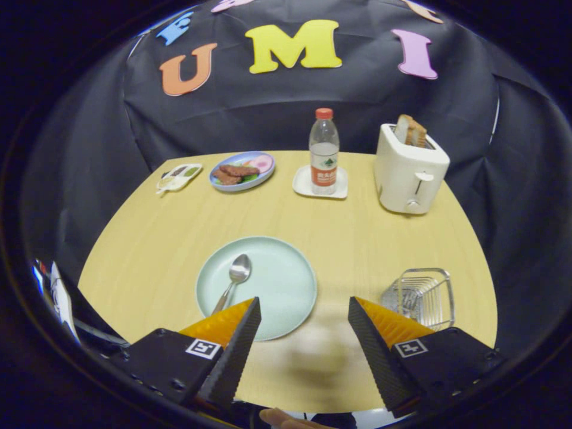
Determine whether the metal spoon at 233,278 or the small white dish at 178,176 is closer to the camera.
the metal spoon
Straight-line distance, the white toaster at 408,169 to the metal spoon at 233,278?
39.4cm
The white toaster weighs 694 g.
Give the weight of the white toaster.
694 g
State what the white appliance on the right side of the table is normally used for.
Toasting bread
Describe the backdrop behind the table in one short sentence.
The backdrop is dark fabric with colourful letters on it.
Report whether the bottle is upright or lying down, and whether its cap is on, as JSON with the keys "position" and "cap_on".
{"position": "upright", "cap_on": true}
